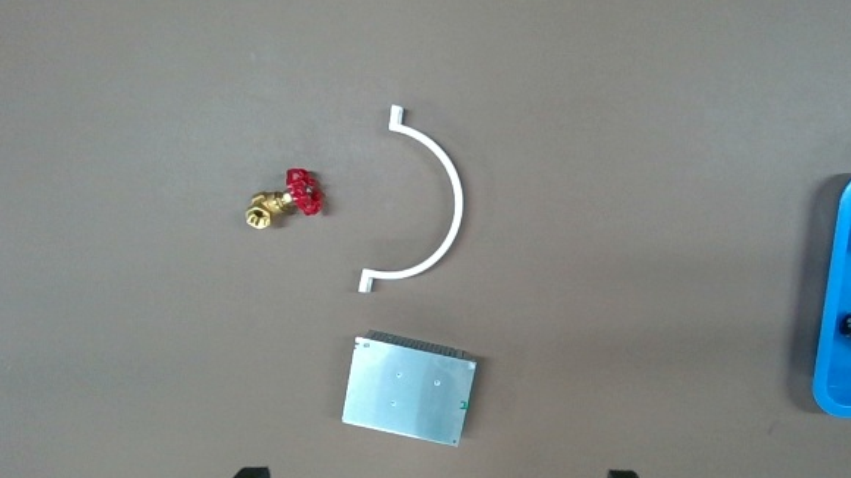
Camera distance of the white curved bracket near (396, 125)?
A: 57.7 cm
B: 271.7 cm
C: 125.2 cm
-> A
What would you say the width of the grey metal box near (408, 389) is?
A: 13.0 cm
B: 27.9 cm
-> A
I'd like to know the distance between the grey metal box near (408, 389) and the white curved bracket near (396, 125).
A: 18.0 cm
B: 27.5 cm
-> B
